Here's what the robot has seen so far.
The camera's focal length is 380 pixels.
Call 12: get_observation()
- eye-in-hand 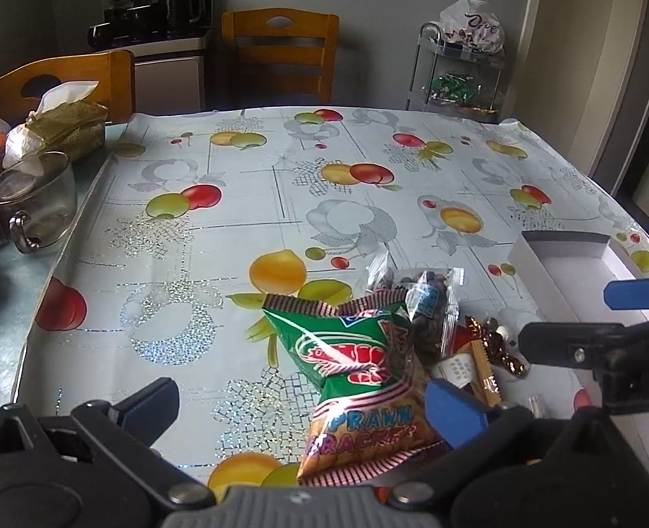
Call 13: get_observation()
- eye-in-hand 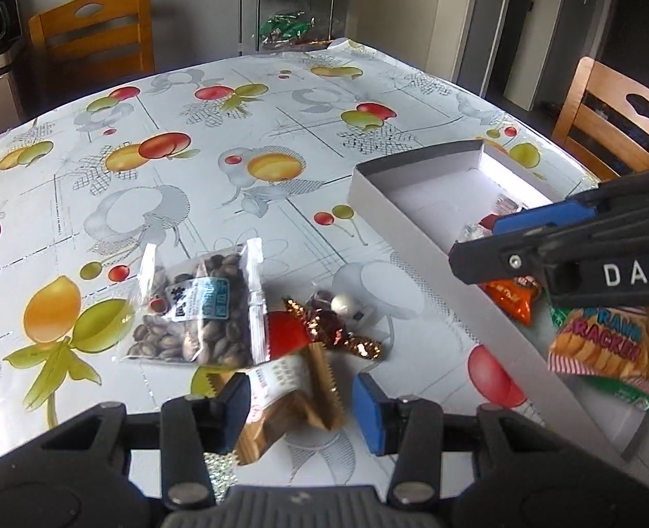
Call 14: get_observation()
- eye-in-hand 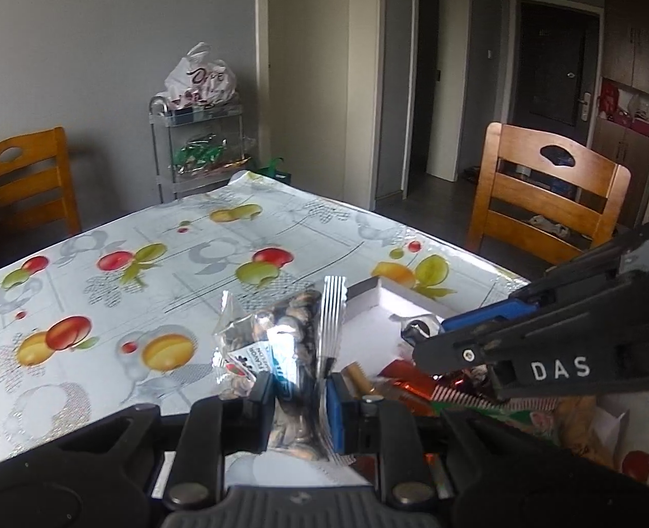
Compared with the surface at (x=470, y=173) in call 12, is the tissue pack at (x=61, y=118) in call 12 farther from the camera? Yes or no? No.
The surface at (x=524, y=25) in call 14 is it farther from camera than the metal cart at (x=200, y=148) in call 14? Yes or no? Yes.
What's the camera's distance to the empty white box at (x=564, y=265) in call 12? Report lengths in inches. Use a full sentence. Along the camera's viewing axis, the empty white box at (x=564, y=265) in call 12 is 15.9 inches out.
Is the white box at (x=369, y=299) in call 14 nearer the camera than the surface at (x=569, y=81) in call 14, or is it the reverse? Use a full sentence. Of the white box at (x=369, y=299) in call 14 and the surface at (x=569, y=81) in call 14, the lower depth value goes to the white box at (x=369, y=299) in call 14.
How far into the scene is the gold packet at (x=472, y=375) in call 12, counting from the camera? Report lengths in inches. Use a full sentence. As far as I can tell, the gold packet at (x=472, y=375) in call 12 is 9.7 inches from the camera.
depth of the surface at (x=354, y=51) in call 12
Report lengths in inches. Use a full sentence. The surface at (x=354, y=51) in call 12 lies at roughly 54.7 inches from the camera.
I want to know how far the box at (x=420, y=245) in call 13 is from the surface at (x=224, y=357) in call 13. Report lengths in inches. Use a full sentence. Going straight from the box at (x=420, y=245) in call 13 to the surface at (x=224, y=357) in call 13 covers 6.0 inches.
